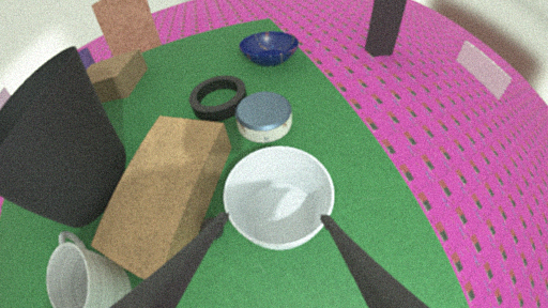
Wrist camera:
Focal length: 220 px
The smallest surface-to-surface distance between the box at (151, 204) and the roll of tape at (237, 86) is 5 cm.
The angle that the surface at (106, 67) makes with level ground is 0°.
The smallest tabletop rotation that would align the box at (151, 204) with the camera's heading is 17°.
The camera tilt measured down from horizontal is 54°.
